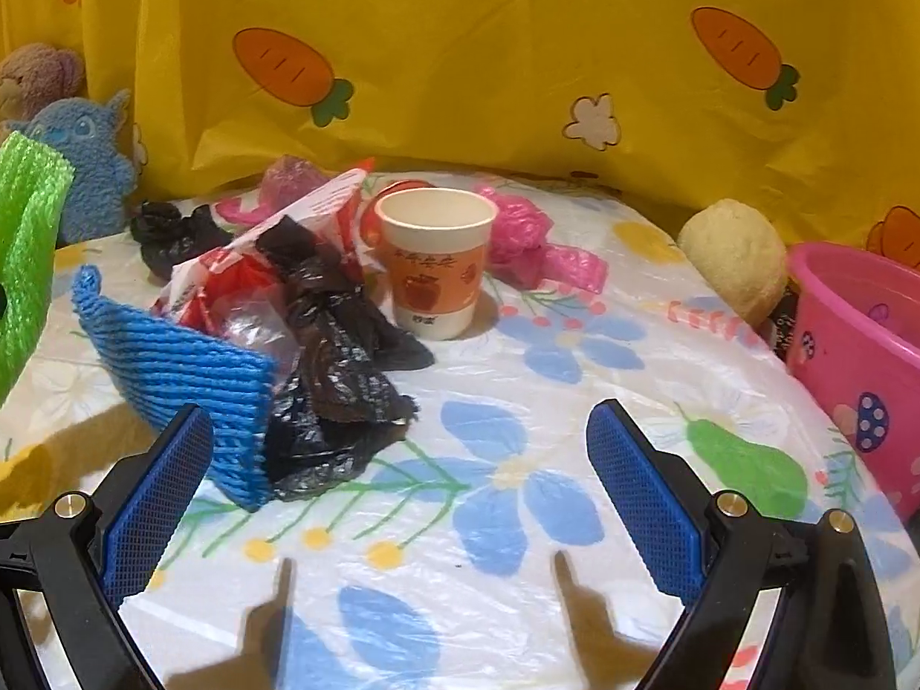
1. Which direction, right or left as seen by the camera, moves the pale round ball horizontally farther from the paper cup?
right
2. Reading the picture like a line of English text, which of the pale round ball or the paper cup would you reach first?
the paper cup
